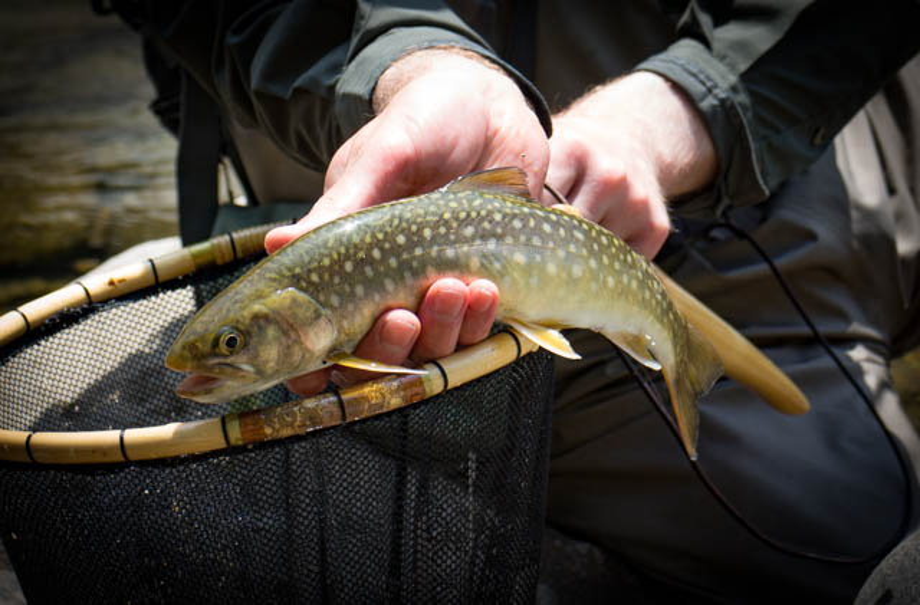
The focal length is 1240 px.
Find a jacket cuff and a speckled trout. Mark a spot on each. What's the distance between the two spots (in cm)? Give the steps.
Jacket cuff: at (396, 49), depth ≈ 76.5 cm
Speckled trout: at (426, 250), depth ≈ 61.4 cm
Gap across the image ≈ 13.2 cm
Depth gap = 76.5 - 61.4 = 15.1 cm
Straight-line distance = √(gap across the image² + depth gap²) = √(13.2² + 15.1²) = 20.1 cm
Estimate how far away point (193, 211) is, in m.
0.977
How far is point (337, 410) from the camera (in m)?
0.578
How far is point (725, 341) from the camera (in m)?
0.746
